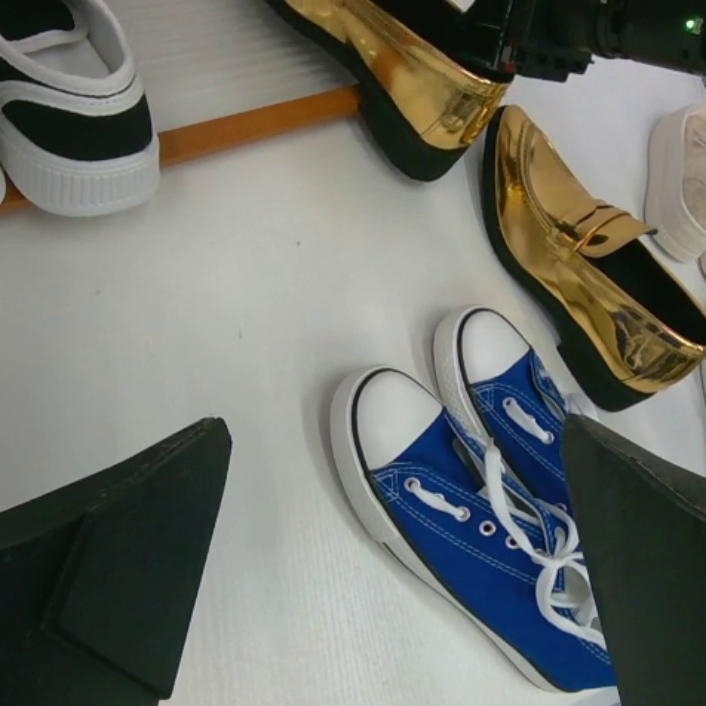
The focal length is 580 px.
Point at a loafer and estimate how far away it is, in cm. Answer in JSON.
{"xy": [634, 330], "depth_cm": 44.4}
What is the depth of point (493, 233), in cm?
50.4
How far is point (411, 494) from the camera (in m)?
0.337
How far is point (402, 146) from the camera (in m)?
0.444
